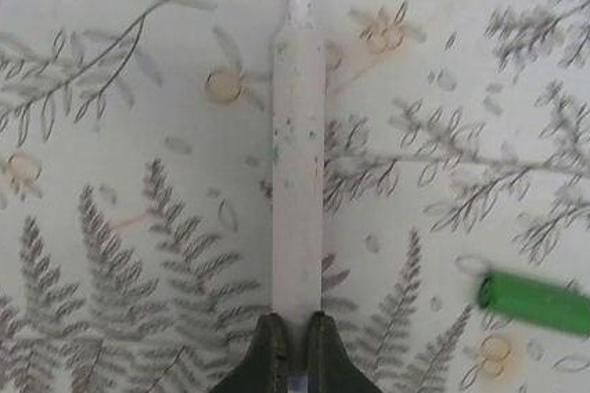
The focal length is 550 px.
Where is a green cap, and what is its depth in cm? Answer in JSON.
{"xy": [535, 305], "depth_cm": 14.9}
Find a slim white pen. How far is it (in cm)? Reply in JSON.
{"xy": [297, 169], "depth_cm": 13.5}
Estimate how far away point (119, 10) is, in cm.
13.2
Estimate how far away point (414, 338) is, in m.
0.16
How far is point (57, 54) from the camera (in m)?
0.13
